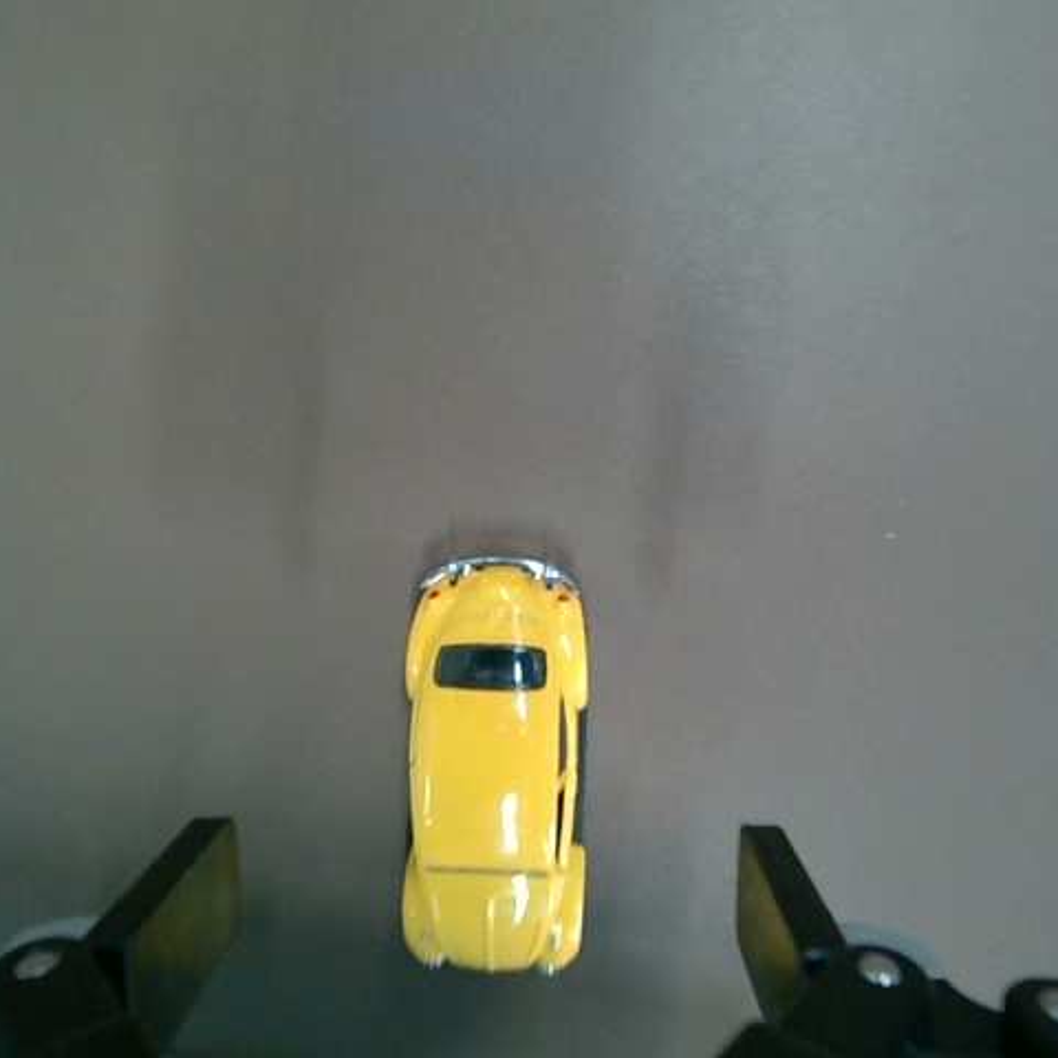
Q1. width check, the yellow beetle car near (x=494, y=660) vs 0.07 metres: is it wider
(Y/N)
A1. N

